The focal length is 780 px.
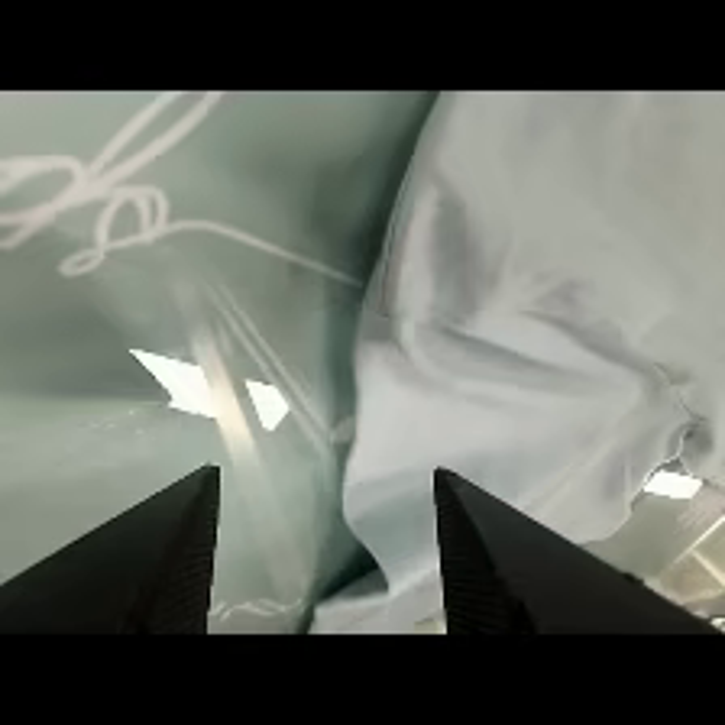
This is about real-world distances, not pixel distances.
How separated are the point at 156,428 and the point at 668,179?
16.4 centimetres

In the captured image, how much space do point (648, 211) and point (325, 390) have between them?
114 mm

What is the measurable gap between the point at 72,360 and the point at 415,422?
0.115 m

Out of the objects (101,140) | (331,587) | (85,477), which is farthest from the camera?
(331,587)

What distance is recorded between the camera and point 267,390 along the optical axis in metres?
0.200

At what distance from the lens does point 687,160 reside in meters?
0.230

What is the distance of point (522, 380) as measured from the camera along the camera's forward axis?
0.834ft

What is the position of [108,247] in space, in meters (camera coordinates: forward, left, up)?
(0.150, 0.044, 0.025)

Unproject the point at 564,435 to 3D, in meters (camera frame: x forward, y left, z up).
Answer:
(0.306, -0.089, -0.024)

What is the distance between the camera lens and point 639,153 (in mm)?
215

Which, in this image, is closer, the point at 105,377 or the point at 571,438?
the point at 105,377

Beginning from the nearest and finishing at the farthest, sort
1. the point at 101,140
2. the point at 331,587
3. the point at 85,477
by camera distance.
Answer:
the point at 101,140 → the point at 85,477 → the point at 331,587

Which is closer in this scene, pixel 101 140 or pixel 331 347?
pixel 101 140

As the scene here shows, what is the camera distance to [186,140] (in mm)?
143

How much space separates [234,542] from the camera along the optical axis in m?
0.238

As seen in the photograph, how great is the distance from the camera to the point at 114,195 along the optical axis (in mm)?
143

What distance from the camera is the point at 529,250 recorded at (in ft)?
0.702

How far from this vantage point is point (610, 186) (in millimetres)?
217

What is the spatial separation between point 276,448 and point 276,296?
0.054 metres

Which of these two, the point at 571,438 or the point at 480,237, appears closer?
the point at 480,237

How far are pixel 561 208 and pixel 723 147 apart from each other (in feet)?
0.214

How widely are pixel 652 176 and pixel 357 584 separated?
18.0 cm

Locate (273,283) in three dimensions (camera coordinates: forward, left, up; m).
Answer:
(0.178, 0.015, 0.021)
